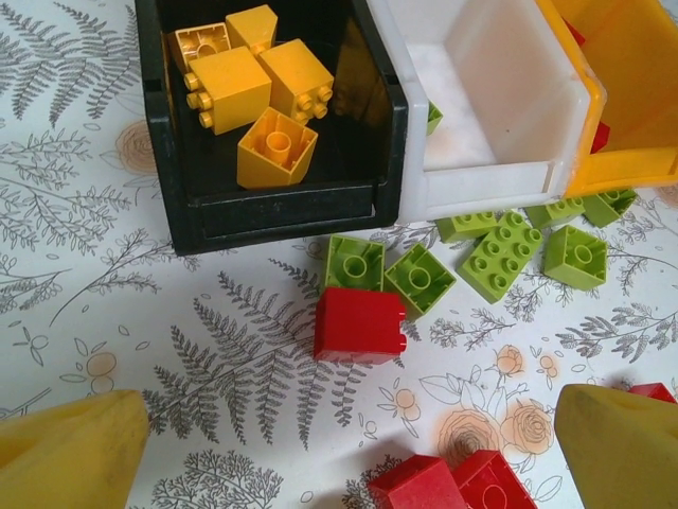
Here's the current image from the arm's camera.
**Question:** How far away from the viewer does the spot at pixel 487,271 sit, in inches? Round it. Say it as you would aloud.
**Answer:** ten inches

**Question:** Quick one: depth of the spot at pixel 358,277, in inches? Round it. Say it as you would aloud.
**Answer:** nine inches

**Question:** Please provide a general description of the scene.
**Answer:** Three open plastic bins, coloured black, white and orange-yellow, stand side by side on a surface with a botanical print, and the black one holds several yellow-orange toy bricks. Green and red toy bricks lie loose on the surface in front of the bins, while a few others are partly visible inside the white and orange-yellow bins. Two yellow gripper fingers extend into view from the lower left and lower right.

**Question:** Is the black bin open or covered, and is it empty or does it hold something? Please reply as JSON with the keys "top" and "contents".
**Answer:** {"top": "open", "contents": "holds something"}

